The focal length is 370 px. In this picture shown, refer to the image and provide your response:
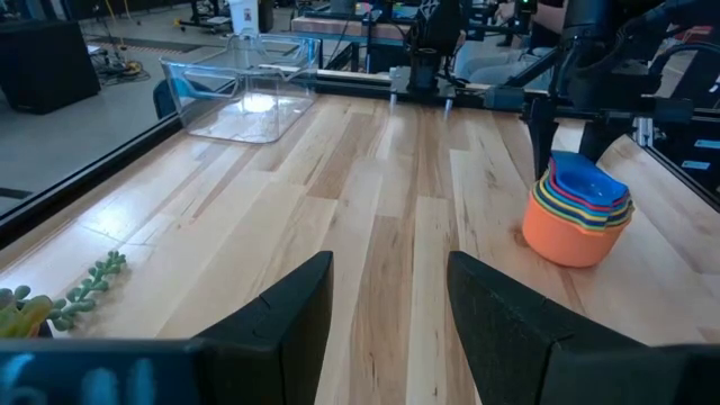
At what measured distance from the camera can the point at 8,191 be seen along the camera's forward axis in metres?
1.822

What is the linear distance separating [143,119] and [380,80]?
2530 mm

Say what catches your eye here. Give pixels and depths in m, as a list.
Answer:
- small potted plant (45, 304): 0.188 m
- basket (242, 95): 0.490 m

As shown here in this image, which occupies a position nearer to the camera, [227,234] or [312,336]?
[312,336]

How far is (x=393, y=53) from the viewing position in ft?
5.566

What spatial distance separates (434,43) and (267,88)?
1.104 ft

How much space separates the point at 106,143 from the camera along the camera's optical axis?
2307 mm

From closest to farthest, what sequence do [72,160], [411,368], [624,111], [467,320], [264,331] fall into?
[264,331], [467,320], [411,368], [624,111], [72,160]

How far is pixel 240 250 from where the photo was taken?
1.105ft

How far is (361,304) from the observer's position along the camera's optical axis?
0.955ft

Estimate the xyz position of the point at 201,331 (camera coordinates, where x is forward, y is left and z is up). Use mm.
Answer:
(263, 117, -91)

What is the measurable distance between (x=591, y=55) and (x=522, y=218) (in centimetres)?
17.1

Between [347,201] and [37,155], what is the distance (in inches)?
102.12

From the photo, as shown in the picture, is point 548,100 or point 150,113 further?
point 150,113

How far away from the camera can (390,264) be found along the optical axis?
1.084ft

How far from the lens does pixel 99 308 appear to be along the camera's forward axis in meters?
0.274

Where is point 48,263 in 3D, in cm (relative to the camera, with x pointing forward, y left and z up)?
(30.9, 26.9, -5.0)

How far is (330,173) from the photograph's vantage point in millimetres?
466
